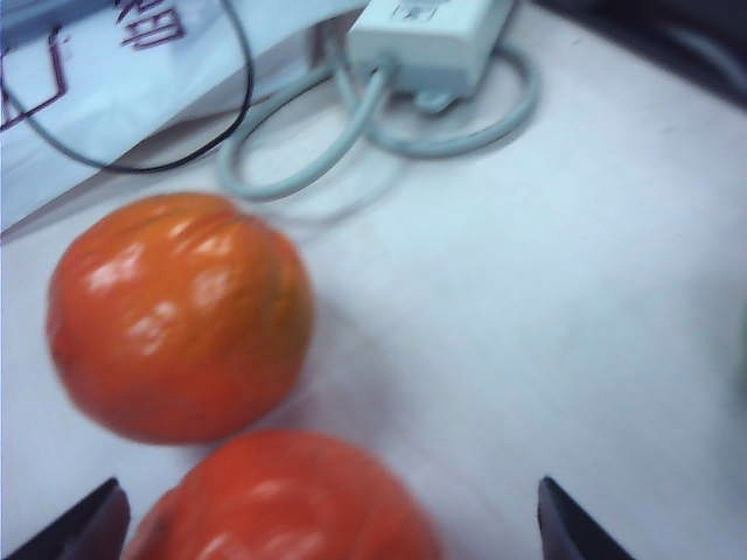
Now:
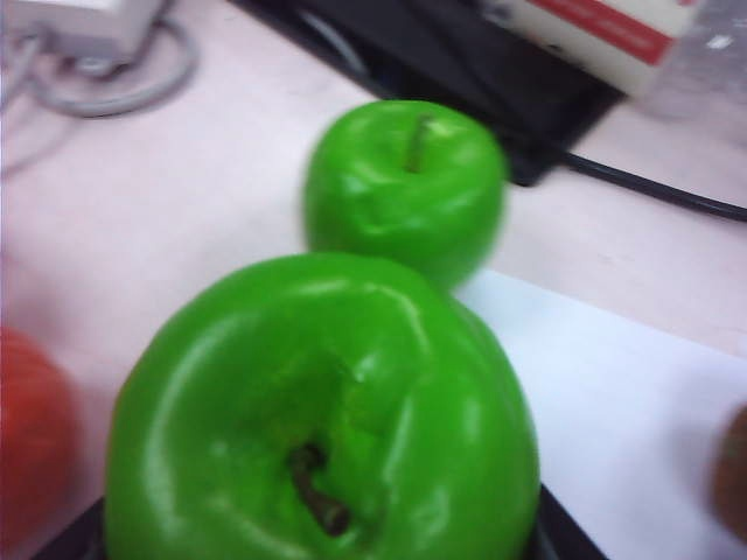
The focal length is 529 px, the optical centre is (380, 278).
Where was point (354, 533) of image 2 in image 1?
out of view
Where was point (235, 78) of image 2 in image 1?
[588, 112]
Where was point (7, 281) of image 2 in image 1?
[338, 343]
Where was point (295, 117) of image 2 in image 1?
[677, 161]
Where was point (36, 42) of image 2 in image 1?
[381, 76]
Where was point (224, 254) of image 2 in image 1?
[594, 344]
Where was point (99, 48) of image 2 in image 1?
[442, 80]
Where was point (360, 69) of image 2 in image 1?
out of view
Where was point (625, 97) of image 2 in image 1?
out of view
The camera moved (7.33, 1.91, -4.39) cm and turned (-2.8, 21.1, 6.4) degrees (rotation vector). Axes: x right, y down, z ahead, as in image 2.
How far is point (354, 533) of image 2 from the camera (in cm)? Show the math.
Same point in image 1: out of view, so can't triangulate
Depth ≈ 7.4 cm
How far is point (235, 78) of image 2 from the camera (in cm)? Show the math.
Same point in image 1: (588, 112)
Lens distortion: small
With the camera's turn undone = (588, 112) rotated by (2.8, -21.1, -6.4) degrees = (366, 84)
Disparity in x = 366 - 235 = 131 px
Pixels from centre = 366 - 380 = -14 px
Depth = (focal length * move right - pixels from centre * move ahead) / disparity = (529 * 7.33 - (-14) * (-4.39)) / 131 = (3877.57 - 61.46) / 131 = 3816.11 / 131 = 29.1 cm
